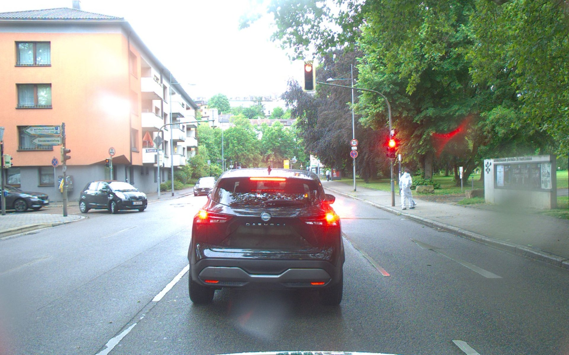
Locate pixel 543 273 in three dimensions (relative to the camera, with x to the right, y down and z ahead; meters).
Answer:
(4.15, 1.54, 7.82)

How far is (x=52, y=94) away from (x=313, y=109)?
3626 cm

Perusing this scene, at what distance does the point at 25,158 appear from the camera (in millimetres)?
32926

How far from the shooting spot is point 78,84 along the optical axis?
33110 millimetres

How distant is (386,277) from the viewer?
7.39 metres

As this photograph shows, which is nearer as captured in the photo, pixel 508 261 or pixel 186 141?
pixel 508 261

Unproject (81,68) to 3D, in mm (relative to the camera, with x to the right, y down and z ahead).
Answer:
(-14386, -7033, 33182)

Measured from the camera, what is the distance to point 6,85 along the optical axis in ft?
108

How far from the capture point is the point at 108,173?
3465 cm

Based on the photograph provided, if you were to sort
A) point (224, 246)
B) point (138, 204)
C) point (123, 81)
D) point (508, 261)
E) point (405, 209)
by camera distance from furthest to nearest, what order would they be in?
point (123, 81) > point (138, 204) > point (405, 209) > point (508, 261) > point (224, 246)

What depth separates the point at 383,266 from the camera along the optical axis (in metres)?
8.18

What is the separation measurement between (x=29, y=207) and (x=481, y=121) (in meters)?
27.3

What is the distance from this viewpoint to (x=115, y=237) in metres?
12.8

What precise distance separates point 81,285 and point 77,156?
28778 millimetres

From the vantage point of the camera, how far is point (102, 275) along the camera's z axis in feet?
24.4

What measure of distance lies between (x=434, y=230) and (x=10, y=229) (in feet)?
42.0

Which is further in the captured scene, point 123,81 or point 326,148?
point 326,148

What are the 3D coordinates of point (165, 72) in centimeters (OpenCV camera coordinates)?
(-1271, -998, 4906)

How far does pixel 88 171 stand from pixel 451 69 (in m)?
25.3

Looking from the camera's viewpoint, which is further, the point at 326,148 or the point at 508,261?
the point at 326,148

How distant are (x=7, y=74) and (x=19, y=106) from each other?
2154 mm

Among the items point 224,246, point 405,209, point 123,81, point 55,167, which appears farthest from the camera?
point 123,81

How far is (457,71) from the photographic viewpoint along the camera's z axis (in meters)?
32.5
